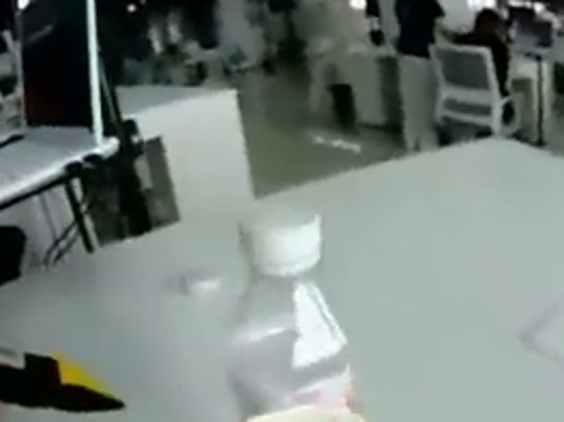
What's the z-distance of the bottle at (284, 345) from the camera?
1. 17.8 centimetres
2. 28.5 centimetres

1

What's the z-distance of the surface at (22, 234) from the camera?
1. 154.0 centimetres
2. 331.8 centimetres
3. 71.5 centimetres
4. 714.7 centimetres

1

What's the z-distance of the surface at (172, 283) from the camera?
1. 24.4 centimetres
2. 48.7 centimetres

2

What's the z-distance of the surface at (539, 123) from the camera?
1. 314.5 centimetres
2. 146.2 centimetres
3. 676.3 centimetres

1

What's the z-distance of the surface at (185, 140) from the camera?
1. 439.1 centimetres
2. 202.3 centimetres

2

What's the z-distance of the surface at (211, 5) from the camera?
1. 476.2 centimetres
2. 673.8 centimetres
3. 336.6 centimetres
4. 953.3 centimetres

1

